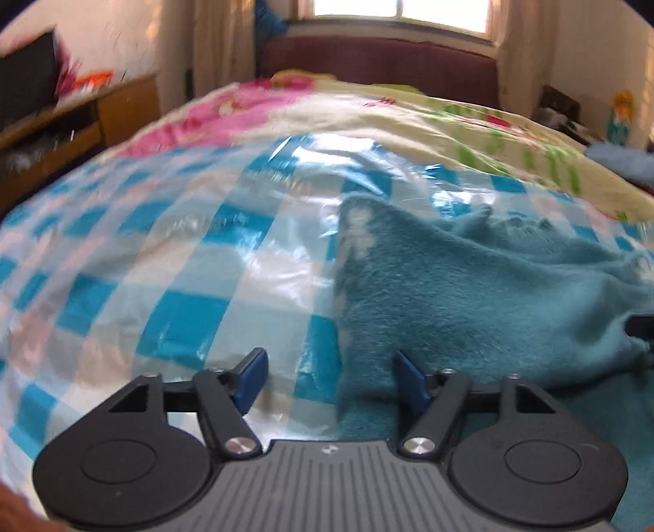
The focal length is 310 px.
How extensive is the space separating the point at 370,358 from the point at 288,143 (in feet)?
1.113

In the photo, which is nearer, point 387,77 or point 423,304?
point 423,304

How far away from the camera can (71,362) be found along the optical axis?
158mm

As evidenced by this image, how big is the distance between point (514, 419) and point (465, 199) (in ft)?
1.121

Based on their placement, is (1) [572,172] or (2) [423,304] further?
(1) [572,172]

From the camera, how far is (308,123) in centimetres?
50.2

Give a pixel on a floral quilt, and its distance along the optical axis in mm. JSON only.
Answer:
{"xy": [368, 119], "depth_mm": 498}

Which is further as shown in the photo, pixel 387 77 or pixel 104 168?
pixel 387 77

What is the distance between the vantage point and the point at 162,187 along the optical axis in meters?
0.302

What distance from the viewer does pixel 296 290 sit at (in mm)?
209

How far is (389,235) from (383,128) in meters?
0.376

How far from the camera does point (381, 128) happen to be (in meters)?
0.483

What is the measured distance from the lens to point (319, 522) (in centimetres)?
4.0

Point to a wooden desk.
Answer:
(78, 119)

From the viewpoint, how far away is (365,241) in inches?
7.87

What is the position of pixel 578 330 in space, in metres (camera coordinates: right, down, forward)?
(0.171, 0.030, 0.154)

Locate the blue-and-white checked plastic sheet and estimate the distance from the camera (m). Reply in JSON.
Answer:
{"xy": [184, 262], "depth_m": 0.222}

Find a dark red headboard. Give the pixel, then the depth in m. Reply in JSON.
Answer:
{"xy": [380, 57], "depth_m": 1.488}

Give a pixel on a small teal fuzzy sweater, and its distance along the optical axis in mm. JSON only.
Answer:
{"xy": [470, 303], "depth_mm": 173}

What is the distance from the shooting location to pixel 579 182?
414 mm

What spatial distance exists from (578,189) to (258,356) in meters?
0.620

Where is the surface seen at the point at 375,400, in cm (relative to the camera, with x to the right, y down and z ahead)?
(2.1, 5.2, 13.2)
